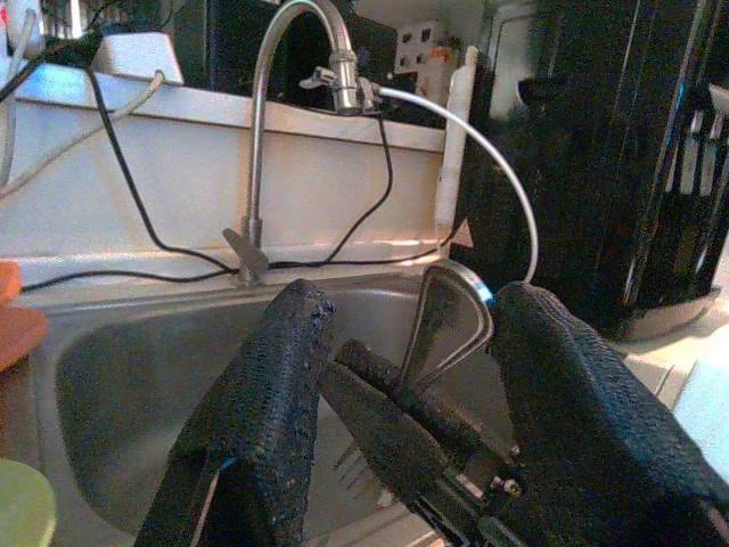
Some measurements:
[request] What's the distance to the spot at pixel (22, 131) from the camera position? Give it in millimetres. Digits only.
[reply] 444
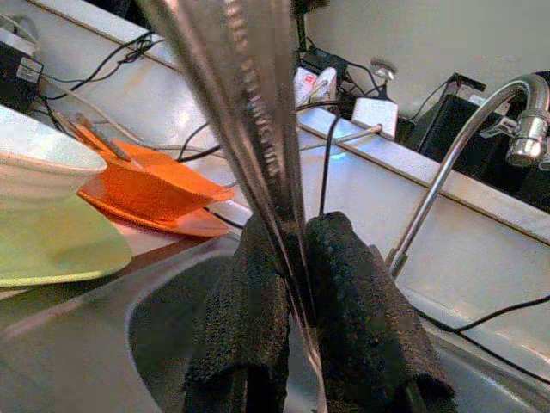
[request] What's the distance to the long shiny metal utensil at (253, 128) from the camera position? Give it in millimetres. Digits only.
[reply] 56
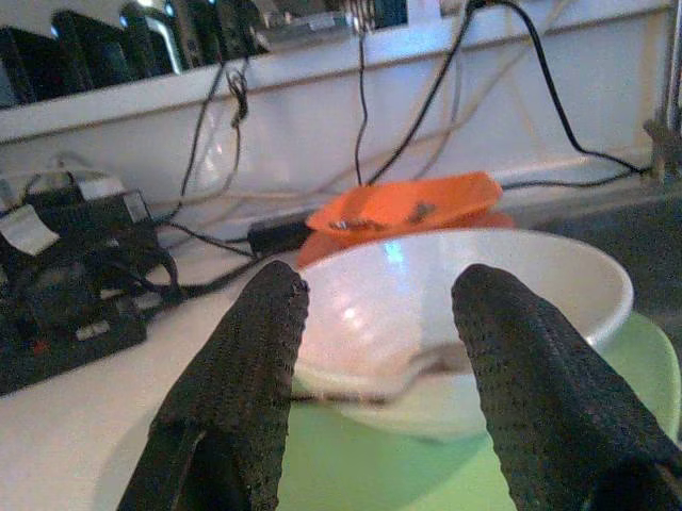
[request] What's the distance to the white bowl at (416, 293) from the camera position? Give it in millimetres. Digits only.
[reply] 252
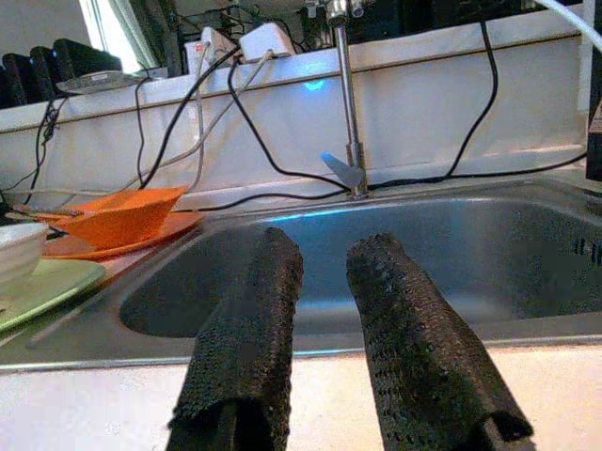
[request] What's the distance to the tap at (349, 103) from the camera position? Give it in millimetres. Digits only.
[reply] 554
